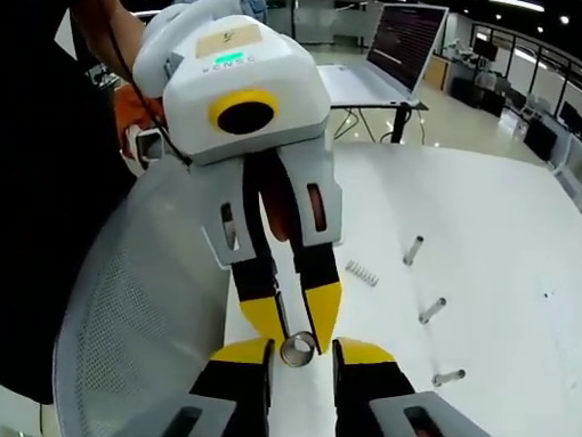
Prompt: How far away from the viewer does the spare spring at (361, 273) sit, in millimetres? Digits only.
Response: 323

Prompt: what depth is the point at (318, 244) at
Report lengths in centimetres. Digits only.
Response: 12.6

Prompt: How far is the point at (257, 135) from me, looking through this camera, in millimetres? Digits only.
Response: 103

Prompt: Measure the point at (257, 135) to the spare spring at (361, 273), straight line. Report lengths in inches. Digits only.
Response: 10.7

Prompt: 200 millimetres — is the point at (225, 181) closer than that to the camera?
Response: yes

